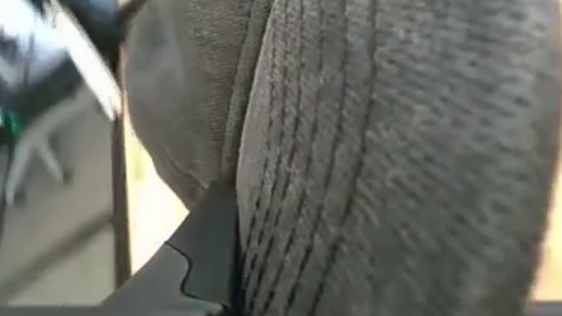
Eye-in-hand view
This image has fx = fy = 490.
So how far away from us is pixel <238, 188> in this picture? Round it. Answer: 4 in
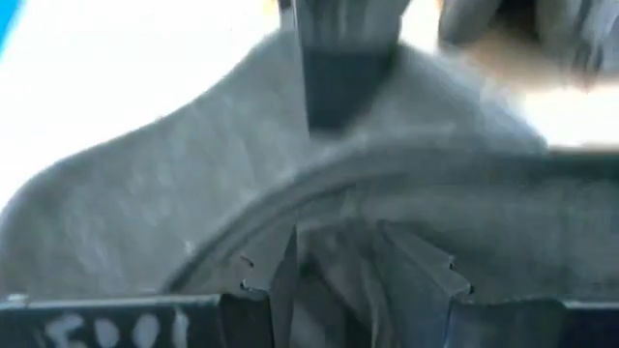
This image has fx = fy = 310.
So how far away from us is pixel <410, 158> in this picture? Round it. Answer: 5 in
